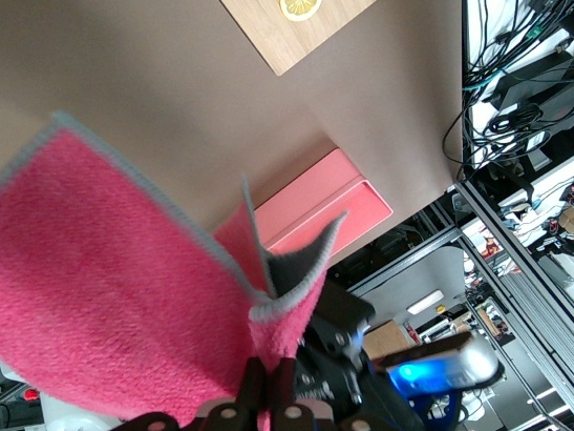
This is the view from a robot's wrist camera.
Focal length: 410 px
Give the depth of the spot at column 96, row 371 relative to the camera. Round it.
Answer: 17 cm
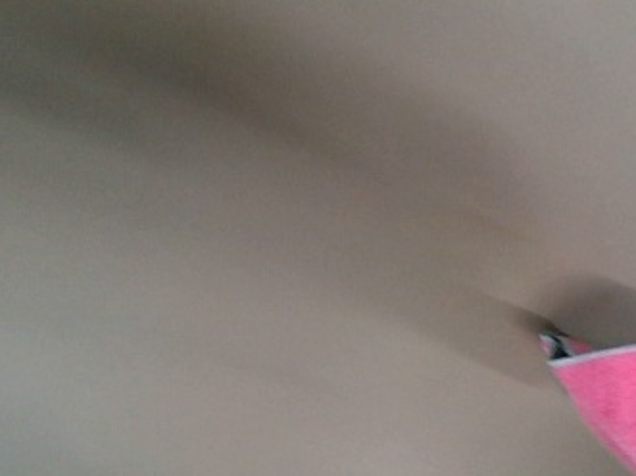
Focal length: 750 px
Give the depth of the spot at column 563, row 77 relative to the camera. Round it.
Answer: 46 cm
